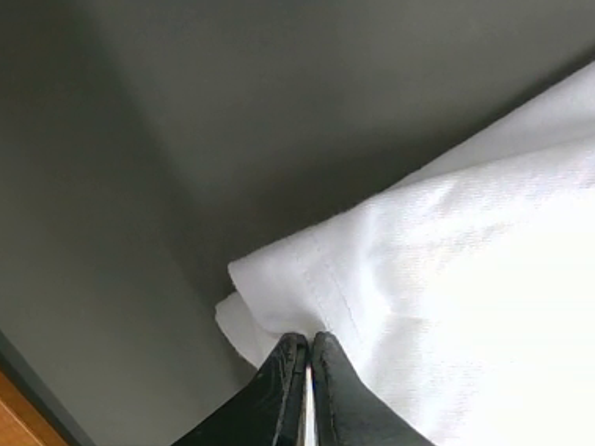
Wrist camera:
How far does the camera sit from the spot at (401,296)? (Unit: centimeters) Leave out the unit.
15.3
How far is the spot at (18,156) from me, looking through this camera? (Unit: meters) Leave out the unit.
0.164
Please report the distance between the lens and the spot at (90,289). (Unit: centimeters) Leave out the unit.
18.2
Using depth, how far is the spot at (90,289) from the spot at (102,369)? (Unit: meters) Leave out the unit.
0.031
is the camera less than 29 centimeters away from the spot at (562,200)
Yes.
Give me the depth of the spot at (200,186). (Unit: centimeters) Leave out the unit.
16.7
